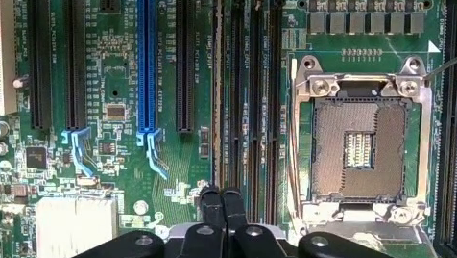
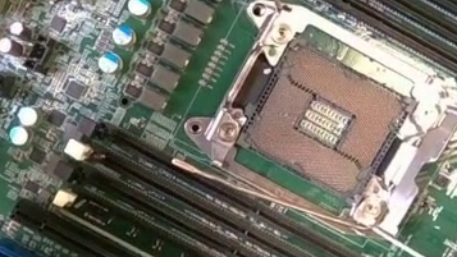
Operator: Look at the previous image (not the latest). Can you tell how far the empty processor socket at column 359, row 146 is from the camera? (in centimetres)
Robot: 20.7 centimetres.
